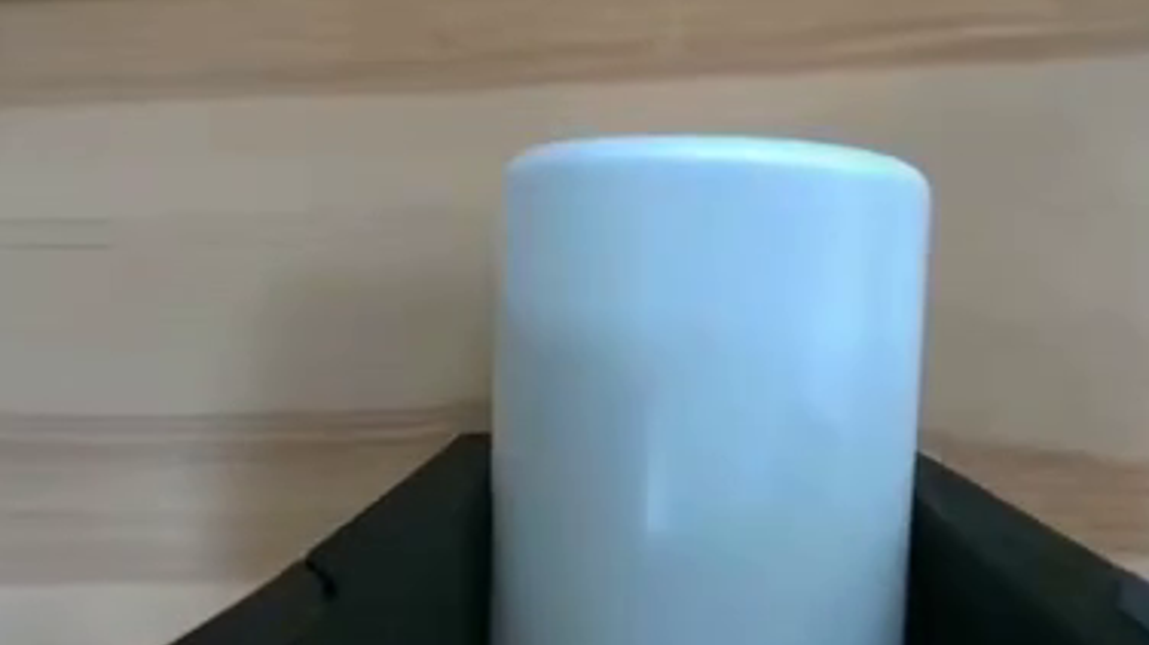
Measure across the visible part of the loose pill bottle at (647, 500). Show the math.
Physical size ≈ 3.7 cm
Opposite edges: (492, 499), (910, 504)
Size in the image = √((910 − 492)² + (504 − 499)²) = 418 px
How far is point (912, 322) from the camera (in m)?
0.088
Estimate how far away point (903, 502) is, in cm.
8.8
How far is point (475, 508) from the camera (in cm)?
8.9
